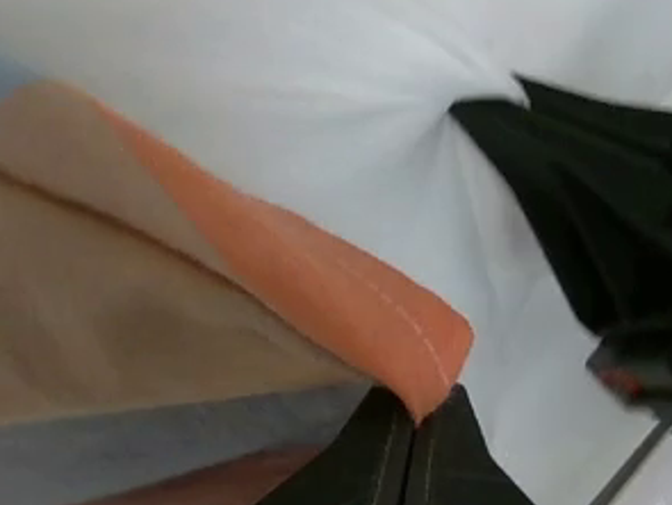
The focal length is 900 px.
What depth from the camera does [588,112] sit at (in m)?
0.23

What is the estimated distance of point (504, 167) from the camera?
0.25 m

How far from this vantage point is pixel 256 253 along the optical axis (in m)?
0.15

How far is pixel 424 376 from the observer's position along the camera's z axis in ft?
0.43

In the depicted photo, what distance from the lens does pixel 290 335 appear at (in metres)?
0.15

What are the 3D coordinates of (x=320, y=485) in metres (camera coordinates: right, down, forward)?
(-0.002, 0.025, 0.097)

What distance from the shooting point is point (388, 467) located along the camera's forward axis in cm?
10.1

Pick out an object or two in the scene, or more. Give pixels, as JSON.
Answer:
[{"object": "pillowcase", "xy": [64, 294]}]

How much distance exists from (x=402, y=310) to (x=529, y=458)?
0.44 m

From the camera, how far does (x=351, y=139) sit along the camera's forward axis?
0.852 feet

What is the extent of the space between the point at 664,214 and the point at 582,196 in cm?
3.2

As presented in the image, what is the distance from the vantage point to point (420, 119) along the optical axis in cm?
26.2

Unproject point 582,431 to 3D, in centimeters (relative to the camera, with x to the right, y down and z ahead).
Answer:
(16.2, 11.8, 57.0)
